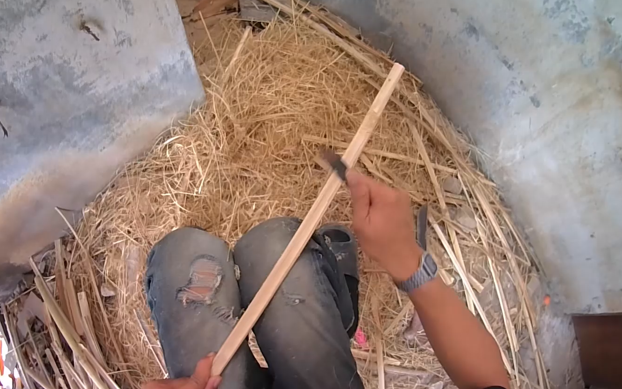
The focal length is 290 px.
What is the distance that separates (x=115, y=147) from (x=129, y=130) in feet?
0.21

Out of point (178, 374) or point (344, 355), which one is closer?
point (178, 374)

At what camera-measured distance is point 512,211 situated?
931 mm

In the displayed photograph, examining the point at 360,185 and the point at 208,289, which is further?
the point at 360,185

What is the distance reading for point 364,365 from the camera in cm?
72.4

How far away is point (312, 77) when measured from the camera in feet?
2.88

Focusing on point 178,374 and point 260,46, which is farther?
point 260,46

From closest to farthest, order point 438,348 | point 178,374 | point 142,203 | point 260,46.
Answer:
point 178,374 < point 438,348 < point 142,203 < point 260,46

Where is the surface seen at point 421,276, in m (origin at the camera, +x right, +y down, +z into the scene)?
(0.138, 0.096, 0.325)

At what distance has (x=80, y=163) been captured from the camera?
59.1cm

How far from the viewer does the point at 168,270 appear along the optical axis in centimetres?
29.1

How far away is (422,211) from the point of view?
82.8 cm

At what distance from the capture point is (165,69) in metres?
0.59

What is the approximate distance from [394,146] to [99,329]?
1116 millimetres

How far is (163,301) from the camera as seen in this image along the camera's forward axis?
28.9 centimetres

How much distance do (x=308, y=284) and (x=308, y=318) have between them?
4.2cm

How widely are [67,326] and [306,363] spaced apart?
31.72 inches

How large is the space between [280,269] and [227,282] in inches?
2.62

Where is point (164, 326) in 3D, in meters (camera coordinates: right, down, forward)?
(-0.177, 0.162, 0.294)

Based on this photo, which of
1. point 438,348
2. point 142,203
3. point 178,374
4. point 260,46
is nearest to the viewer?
point 178,374

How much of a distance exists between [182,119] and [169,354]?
679 mm

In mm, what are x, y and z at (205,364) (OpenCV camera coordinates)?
(-120, 201, 281)

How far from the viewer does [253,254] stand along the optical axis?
0.33 m
